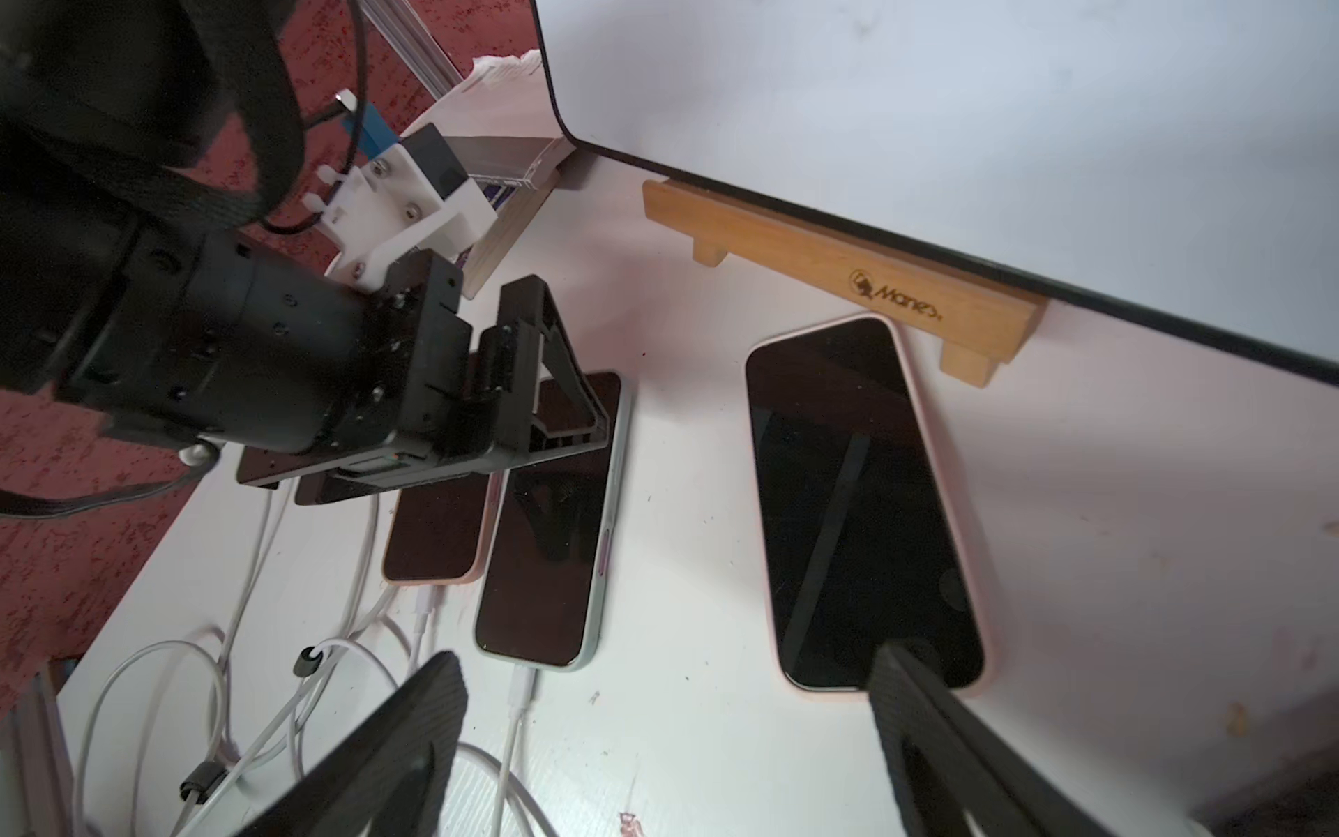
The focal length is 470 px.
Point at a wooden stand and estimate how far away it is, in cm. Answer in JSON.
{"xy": [959, 306], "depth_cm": 15.8}
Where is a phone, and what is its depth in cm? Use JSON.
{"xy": [541, 600], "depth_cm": 24.0}
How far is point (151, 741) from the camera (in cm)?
34.2
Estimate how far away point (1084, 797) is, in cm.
14.3
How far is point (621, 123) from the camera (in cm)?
26.6
